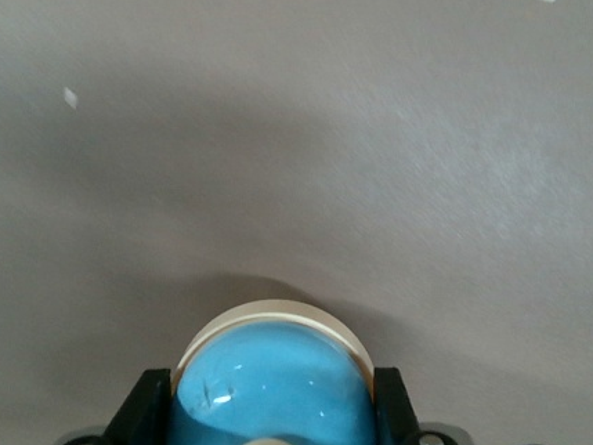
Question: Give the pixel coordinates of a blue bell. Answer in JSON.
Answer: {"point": [271, 409]}

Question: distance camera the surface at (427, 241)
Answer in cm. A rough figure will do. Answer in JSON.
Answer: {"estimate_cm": 19}

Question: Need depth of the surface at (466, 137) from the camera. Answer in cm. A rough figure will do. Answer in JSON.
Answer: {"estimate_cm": 18}

